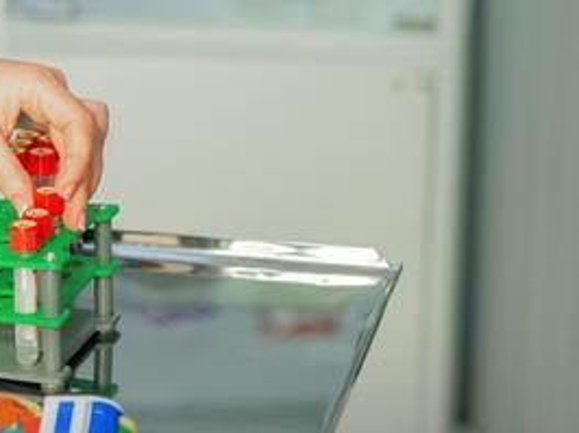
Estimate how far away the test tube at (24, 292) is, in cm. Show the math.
Opposite edges: (25, 219), (22, 365)
Real size ≈ 7.4 cm
Size in pixels = √((25 - 22)² + (365 - 219)²) = 146 px
Focal length ≈ 2280 px
Depth = focal length · real size / size in pixels = 2280 · 7.4 / 146 = 115.6 cm
